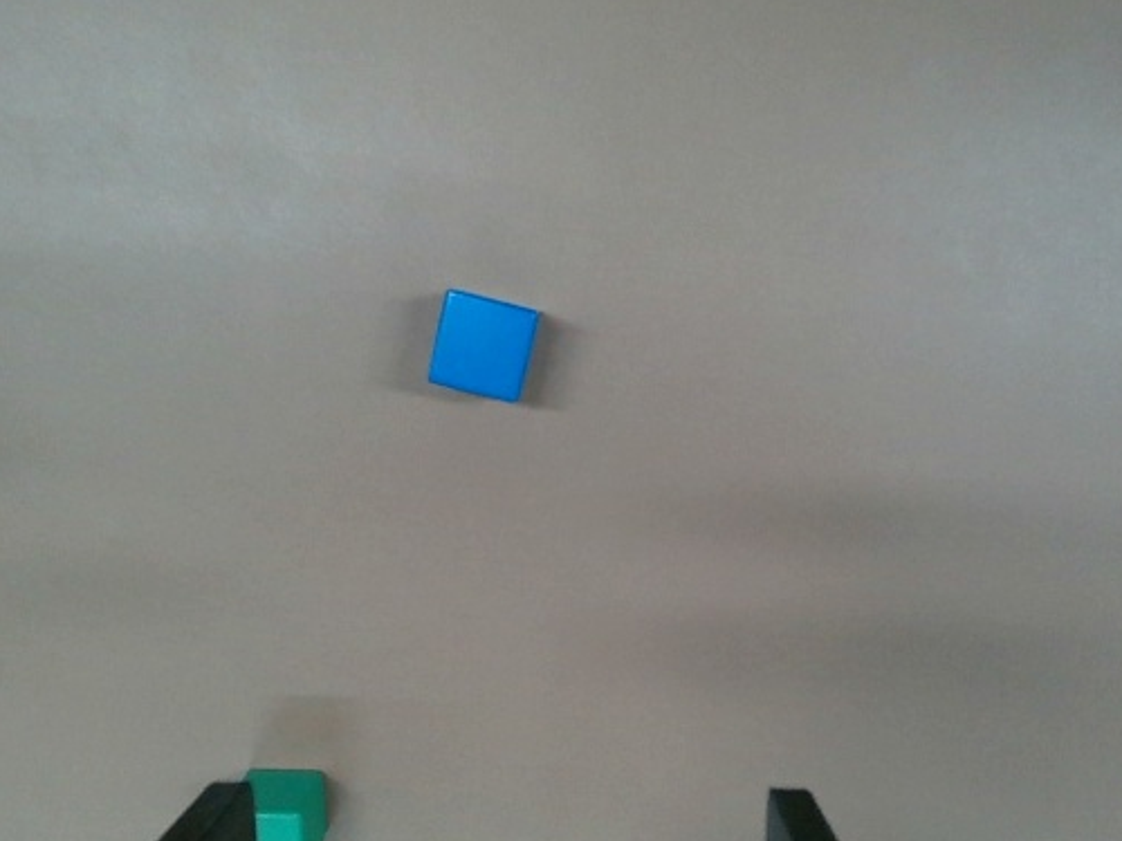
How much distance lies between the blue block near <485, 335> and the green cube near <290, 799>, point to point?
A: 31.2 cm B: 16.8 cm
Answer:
A: 31.2 cm
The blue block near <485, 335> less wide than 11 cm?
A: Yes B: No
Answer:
A: Yes
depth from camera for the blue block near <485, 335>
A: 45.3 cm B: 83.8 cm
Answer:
A: 45.3 cm
